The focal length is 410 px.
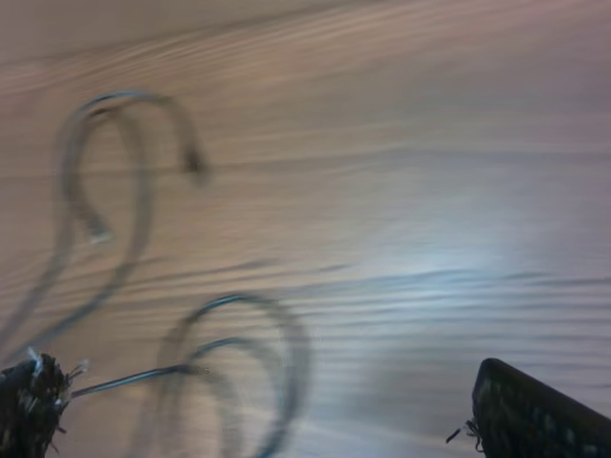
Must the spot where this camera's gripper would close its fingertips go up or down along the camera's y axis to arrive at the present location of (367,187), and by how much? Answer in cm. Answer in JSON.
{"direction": "up", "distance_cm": 7.0}

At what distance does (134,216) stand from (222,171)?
10.6 centimetres

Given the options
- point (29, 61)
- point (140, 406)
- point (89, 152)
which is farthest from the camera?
point (29, 61)

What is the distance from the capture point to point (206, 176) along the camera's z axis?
40.2 cm

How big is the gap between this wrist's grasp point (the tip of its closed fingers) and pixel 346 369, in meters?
0.244

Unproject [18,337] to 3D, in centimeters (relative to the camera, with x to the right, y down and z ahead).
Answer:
(-30.5, 11.6, 41.5)

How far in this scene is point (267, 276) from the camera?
0.359 metres

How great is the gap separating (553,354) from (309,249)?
188mm

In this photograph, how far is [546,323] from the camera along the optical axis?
297 millimetres

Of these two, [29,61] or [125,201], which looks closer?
[125,201]

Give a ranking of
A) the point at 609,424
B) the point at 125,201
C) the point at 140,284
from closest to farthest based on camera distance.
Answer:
the point at 609,424 → the point at 140,284 → the point at 125,201

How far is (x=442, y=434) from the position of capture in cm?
29.6

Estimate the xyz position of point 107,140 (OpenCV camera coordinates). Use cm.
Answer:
(-22.4, -10.0, 44.9)

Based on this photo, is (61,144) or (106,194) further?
(61,144)

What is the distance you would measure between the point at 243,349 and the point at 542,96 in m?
0.316

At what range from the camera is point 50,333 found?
0.406 metres

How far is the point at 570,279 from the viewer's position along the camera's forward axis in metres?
0.300

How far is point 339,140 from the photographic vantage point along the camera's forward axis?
0.373 metres

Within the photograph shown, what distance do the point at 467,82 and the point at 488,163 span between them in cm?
7.5

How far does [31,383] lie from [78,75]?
1.709 ft

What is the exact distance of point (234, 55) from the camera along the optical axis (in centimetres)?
43.0

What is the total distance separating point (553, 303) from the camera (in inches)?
11.77

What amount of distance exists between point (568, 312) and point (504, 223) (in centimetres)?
7.3

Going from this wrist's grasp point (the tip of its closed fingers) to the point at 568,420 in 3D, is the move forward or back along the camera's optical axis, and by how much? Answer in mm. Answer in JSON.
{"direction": "back", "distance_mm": 23}

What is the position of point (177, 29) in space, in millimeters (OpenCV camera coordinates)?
(-146, -227, 458)

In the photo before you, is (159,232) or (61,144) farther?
(61,144)

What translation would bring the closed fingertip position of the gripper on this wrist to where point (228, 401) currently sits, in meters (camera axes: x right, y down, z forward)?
(-0.057, 0.110, 0.246)
